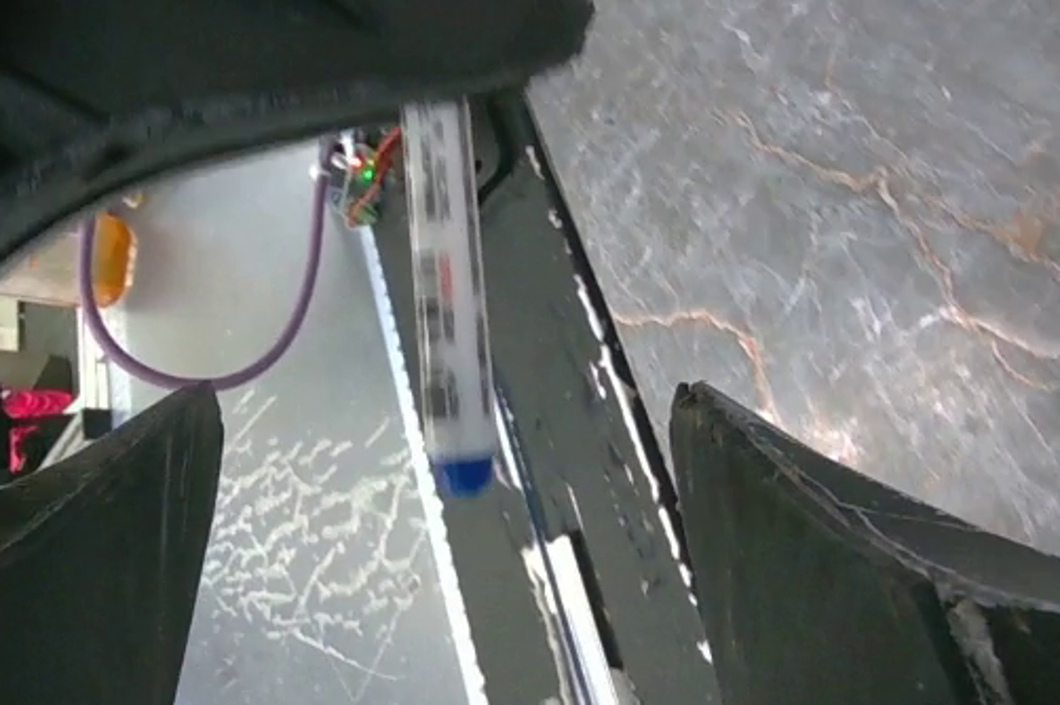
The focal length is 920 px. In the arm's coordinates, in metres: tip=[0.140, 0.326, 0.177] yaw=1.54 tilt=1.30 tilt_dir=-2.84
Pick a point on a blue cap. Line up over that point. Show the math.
Blue cap: at (463, 475)
Spot straight below the gripper: (446, 400)
Offset right in the picture ≈ -0.002 m
Offset up in the picture ≈ -0.011 m
Picture right, in the arm's axes = (cos(yaw), sin(yaw)) = (cos(1.54), sin(1.54)) = (0.031, 1.000)
Picture up, in the arm's axes = (-sin(yaw), cos(yaw)) = (-1.000, 0.031)
Move = offset right × picture right + offset up × picture up = -0.002 × (0.031, 1.000) + (-0.011) × (-1.000, 0.031) = (0.011, -0.002) m
Goal = tip + move = (0.140, 0.326) + (0.011, -0.002) = (0.151, 0.324) m
Distance to move = √(0.011² + (-0.002)²) = 0.011 m
Lined up before the move (within 0.02 m)? 0.011 < 0.02, so yes
